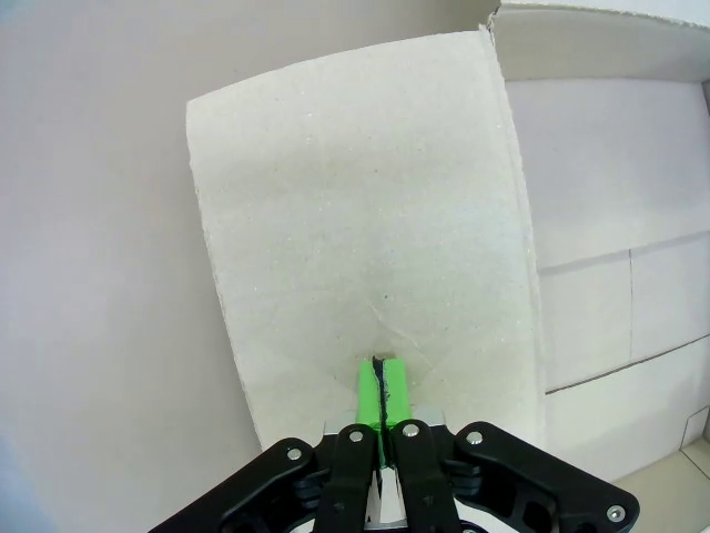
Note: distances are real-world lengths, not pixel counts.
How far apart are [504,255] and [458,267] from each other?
18mm

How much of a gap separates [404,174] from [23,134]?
0.320 metres

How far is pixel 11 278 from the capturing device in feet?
0.848

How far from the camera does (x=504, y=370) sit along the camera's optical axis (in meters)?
0.149

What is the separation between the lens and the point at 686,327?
0.838 feet

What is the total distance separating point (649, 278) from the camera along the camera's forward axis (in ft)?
0.814

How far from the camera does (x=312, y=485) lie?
9.5cm

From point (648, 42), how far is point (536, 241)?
0.482ft

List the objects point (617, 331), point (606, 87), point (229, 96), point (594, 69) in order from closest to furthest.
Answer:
point (229, 96)
point (594, 69)
point (606, 87)
point (617, 331)

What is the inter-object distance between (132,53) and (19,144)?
132mm

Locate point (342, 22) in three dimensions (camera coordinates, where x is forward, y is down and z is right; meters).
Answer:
(0.226, -0.160, -0.007)

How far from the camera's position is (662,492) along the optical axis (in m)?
0.240

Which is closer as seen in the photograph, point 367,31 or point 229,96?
point 229,96

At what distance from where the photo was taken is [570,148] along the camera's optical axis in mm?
232

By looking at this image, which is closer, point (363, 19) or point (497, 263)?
point (497, 263)

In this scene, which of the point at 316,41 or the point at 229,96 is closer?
the point at 229,96

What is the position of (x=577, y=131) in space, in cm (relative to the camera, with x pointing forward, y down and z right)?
(23.0, -9.4, 15.1)

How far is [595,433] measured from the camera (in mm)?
268

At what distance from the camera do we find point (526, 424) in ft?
0.500

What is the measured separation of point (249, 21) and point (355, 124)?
0.161 metres

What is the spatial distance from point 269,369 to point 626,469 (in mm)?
341

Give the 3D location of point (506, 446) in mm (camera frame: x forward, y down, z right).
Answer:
(93, 46, 40)

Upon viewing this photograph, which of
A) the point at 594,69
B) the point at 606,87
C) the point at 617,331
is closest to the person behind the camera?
the point at 594,69
